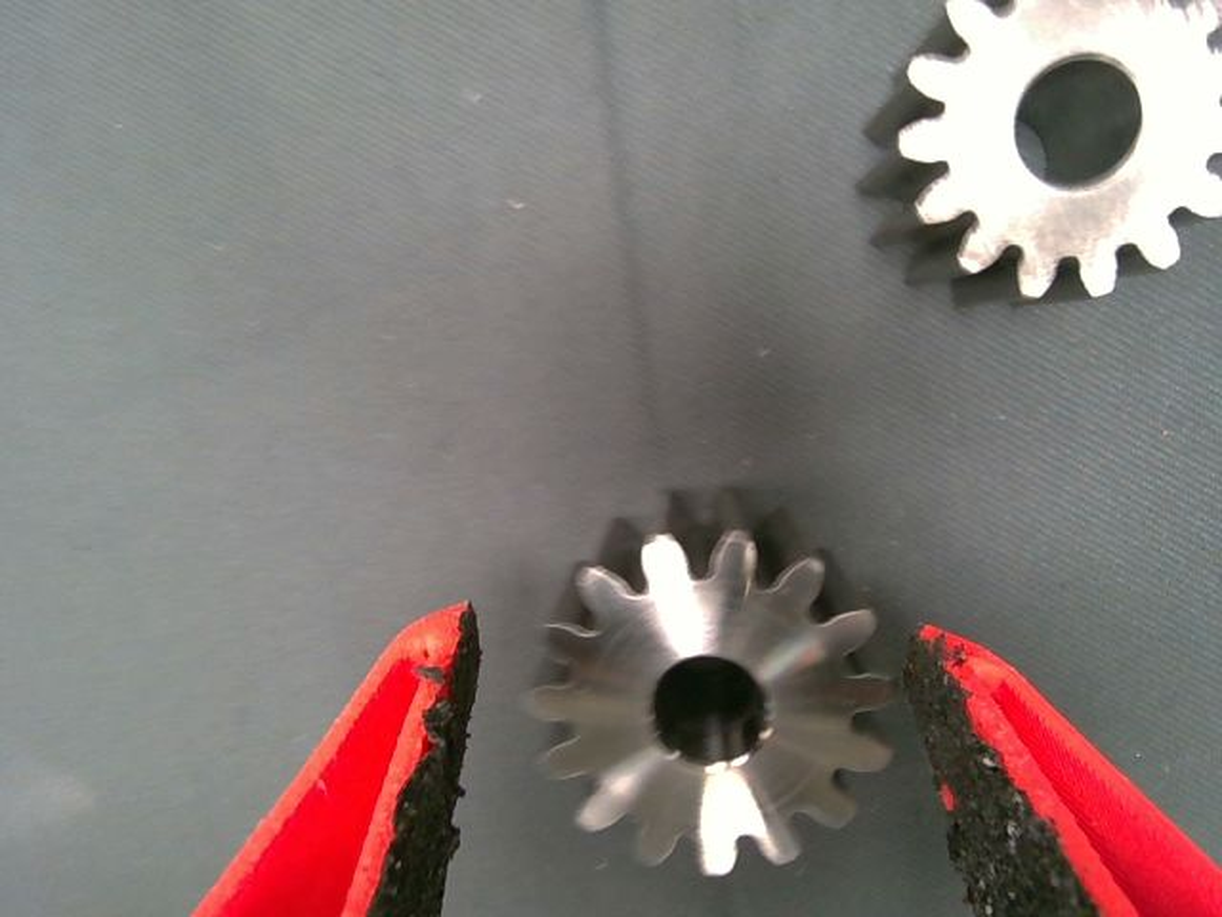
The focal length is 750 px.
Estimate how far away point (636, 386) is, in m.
0.129
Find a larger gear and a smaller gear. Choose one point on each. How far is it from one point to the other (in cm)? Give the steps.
Larger gear: at (713, 703), depth ≈ 10.9 cm
Smaller gear: at (1056, 142), depth ≈ 11.1 cm
Offset in the image plane ≈ 9.8 cm
Depth offset = 11.1 − 10.9 = 0.2 cm
Total distance = √(offset in the image plane² + depth offset²) = √(9.8² + 0.2²) = 9.8 cm
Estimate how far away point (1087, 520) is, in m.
0.127
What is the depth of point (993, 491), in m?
0.128
